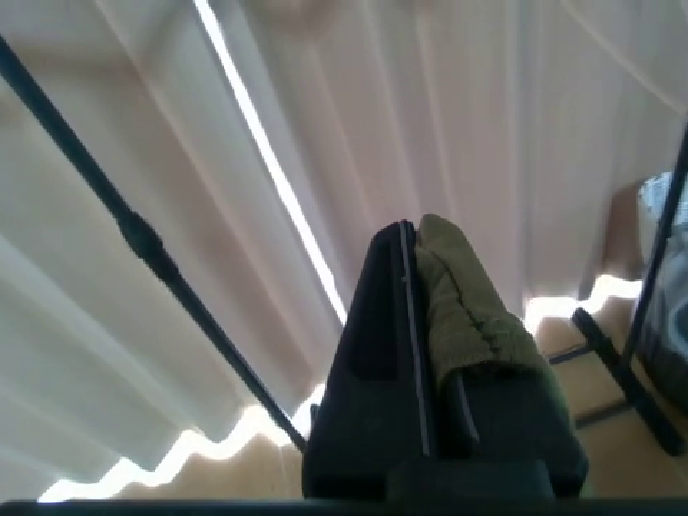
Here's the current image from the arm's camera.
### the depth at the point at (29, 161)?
64.7 centimeters

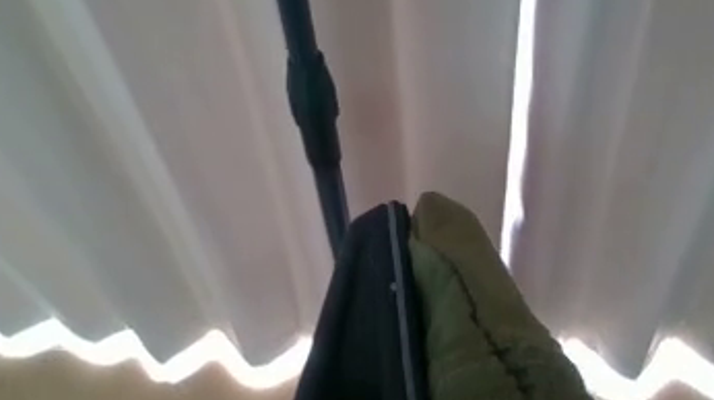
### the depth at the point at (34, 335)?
128.3 centimeters

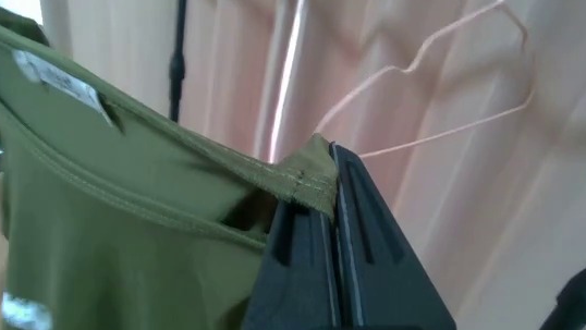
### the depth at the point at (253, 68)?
71.5 centimeters

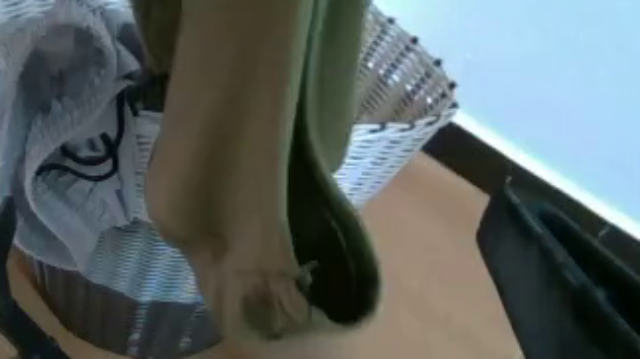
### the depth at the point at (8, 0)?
69.0 centimeters

